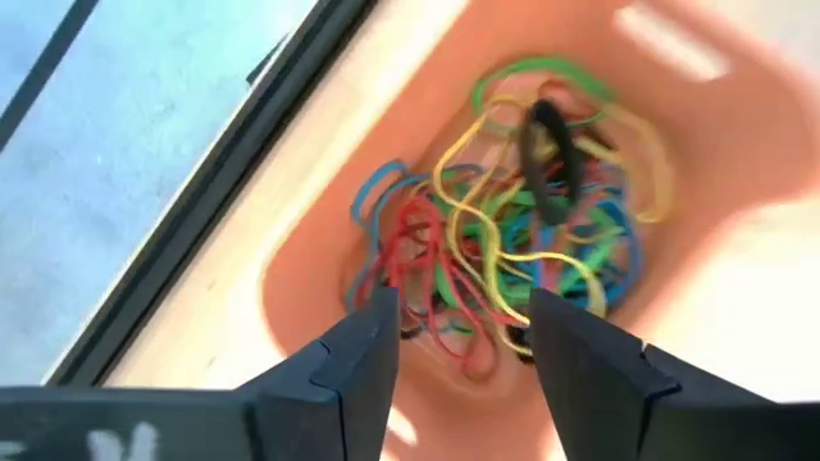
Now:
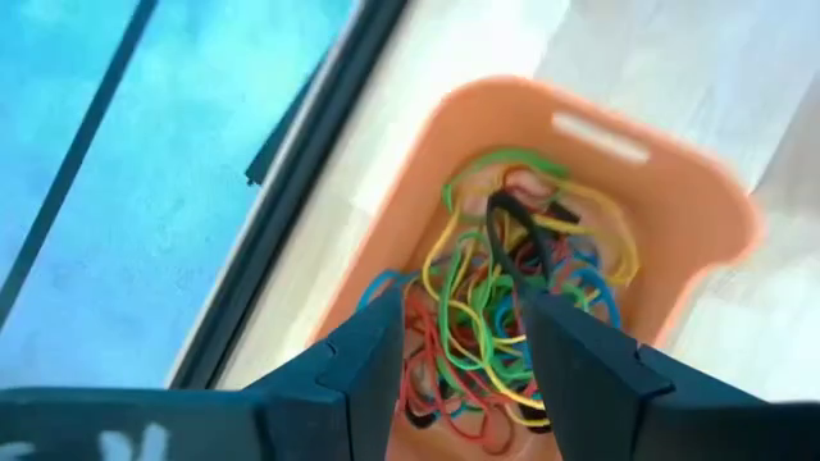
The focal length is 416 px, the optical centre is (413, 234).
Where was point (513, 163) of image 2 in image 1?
[555, 75]
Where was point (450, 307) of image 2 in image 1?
[460, 216]
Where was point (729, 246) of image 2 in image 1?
[796, 182]
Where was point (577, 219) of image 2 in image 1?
[614, 147]
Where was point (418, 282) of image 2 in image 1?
[427, 187]
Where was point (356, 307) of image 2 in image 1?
[358, 194]
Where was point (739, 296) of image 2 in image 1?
[768, 258]
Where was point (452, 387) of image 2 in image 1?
[446, 301]
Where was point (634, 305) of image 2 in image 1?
[660, 244]
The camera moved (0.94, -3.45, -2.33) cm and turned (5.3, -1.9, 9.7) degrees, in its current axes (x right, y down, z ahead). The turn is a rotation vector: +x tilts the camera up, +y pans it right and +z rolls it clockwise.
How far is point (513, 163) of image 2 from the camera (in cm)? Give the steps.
Match in image 1: (555, 75)
Lens distortion: small
Corrected for the turn = (555, 75) rotated by (-5.3, 1.9, -9.7) degrees = (540, 94)
Parallax in y = 94 − 163 = -69 px
Pixels from centre = 94 − 234 = -140 px
Depth = (focal length × move down − pixels from centre × move ahead) ÷ parallax = (416 × (-3.45) − (-140) × (-2.33)) ÷ (-69) = (-1435.2 − 326.2) ÷ (-69) = -1761.4 ÷ (-69) = 25.5 cm
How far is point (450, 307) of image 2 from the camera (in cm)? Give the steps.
Match in image 1: (460, 216)
Lens distortion: small
Corrected for the turn = (460, 216) rotated by (-5.3, 1.9, -9.7) degrees = (473, 245)
Parallax in y = 245 − 307 = -62 px
Pixels from centre = 245 − 234 = 11 px
Depth = (focal length × move down − pixels from centre × move ahead) ÷ parallax = (416 × (-3.45) − 11 × (-2.33)) ÷ (-62) = (-1435.2 − (-25.63)) ÷ (-62) = -1409.57 ÷ (-62) = 22.7 cm
